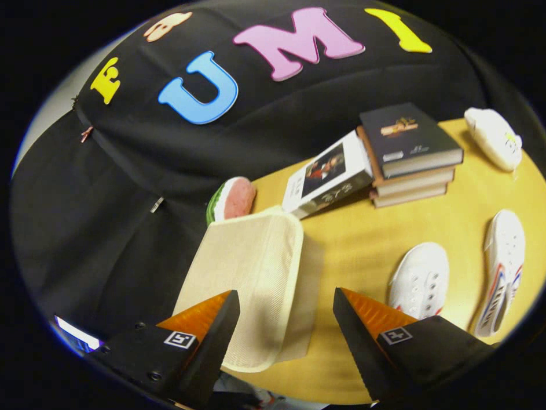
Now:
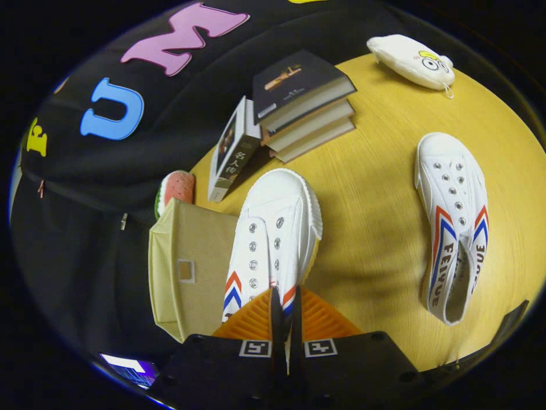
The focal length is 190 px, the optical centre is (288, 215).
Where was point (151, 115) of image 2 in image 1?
[238, 111]
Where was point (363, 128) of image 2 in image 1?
[450, 194]
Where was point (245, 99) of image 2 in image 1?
[355, 134]
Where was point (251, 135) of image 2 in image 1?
[368, 173]
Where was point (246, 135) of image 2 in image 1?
[364, 172]
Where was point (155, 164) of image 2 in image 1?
[218, 161]
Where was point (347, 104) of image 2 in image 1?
[452, 172]
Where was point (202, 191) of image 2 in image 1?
[263, 205]
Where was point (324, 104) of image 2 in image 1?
[437, 166]
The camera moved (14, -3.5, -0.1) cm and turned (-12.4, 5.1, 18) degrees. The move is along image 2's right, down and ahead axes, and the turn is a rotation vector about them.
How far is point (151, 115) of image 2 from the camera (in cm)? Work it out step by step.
Match in image 1: (238, 111)
Lens distortion: too large to triangulate
Estimated depth ≈ 48.4 cm
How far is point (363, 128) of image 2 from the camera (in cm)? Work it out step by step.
Match in image 1: (450, 194)
Lens distortion: too large to triangulate
Estimated depth ≈ 28.9 cm
